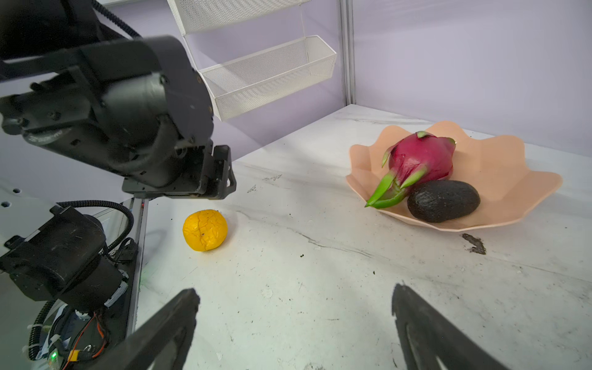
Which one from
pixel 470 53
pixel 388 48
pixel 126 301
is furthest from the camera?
pixel 388 48

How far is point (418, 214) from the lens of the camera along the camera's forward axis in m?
0.278

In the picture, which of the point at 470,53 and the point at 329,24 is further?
the point at 329,24

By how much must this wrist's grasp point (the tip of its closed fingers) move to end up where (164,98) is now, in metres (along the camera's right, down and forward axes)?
(-0.076, -0.095, 0.030)

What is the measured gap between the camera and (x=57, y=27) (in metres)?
0.130

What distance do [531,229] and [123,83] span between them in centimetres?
45.2

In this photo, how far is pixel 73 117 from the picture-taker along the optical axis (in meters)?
0.134

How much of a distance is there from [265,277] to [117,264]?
0.291 m

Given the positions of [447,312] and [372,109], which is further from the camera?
[372,109]

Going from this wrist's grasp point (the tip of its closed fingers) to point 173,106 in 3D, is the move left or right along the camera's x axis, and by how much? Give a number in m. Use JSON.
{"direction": "left", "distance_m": 0.074}

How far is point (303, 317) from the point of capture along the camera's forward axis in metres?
0.250

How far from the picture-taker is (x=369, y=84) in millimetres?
699

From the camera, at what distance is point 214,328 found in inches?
10.30

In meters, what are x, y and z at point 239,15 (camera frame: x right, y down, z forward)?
(-0.118, -0.338, 0.459)

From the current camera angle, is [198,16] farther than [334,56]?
No

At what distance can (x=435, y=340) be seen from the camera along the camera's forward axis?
6.6cm

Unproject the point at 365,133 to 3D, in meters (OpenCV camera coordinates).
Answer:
(0.200, -0.116, 0.568)

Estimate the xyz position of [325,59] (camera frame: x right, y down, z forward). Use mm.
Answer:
(82, -276, 515)

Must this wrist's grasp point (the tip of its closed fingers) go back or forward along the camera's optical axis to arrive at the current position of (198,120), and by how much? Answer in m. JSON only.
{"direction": "forward", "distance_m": 0.061}

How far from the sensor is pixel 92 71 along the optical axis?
0.127m

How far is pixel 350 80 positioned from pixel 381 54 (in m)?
0.144

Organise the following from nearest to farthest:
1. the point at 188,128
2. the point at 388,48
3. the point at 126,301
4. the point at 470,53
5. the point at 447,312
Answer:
the point at 188,128 < the point at 447,312 < the point at 126,301 < the point at 470,53 < the point at 388,48

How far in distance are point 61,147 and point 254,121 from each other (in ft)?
1.781

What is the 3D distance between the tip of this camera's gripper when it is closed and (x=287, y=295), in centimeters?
20.3

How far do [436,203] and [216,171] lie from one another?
0.916ft

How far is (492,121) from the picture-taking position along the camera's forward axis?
0.451 meters

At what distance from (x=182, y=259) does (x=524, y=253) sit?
19.10 inches
